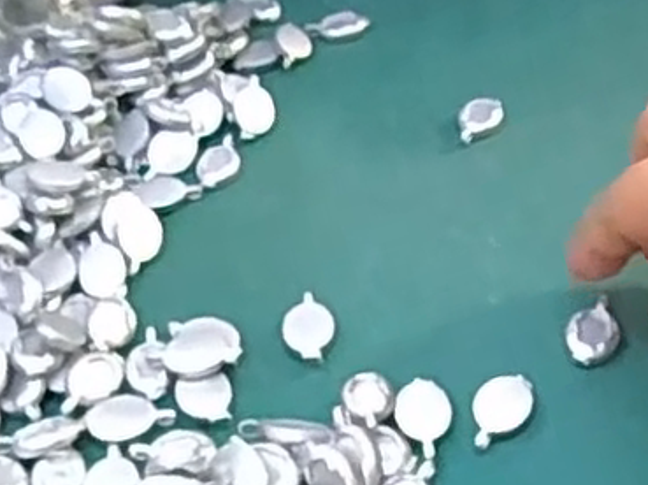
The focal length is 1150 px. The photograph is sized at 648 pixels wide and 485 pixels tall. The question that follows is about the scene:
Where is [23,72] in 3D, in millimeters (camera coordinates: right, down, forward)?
(-101, -57, 387)

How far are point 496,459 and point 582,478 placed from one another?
0.070ft

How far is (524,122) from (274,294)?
0.353 ft

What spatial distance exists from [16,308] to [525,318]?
14.3 centimetres

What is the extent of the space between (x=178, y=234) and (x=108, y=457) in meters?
0.08

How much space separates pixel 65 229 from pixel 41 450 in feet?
0.25

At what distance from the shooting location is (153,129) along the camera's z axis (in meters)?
0.38

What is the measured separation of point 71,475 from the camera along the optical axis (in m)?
0.29

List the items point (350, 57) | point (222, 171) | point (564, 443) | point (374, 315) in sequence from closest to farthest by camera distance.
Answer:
point (564, 443)
point (374, 315)
point (222, 171)
point (350, 57)

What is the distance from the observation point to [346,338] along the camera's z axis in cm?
31.9

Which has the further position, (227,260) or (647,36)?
(647,36)

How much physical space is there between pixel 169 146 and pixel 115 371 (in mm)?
91

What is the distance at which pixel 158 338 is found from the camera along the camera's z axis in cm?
32.3

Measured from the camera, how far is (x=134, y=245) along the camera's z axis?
349 mm

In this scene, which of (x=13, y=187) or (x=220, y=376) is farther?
(x=13, y=187)

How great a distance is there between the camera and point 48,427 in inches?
11.95

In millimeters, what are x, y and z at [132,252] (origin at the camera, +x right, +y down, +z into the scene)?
(-57, 3, 347)

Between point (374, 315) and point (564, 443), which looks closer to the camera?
point (564, 443)

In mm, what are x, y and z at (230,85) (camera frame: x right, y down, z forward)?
(-32, -54, 394)

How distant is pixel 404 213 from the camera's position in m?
0.36

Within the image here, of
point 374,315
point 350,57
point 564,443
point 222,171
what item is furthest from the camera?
point 350,57

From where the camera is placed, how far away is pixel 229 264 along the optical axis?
345 mm

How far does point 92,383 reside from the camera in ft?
1.02
